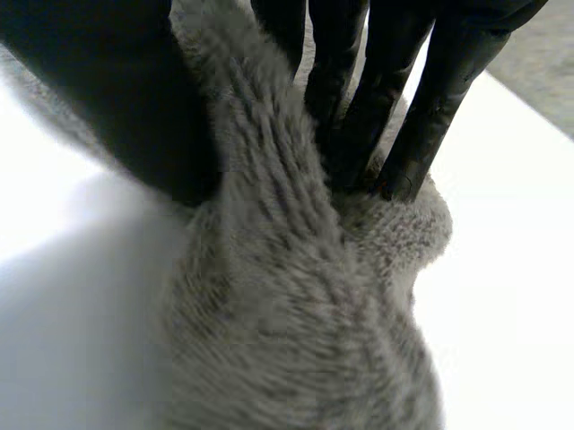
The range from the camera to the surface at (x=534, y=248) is 24.9 cm.
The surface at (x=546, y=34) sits 57.5 cm from the camera.
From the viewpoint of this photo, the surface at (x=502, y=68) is 62.6 cm away.
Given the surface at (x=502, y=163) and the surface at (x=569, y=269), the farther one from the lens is the surface at (x=502, y=163).
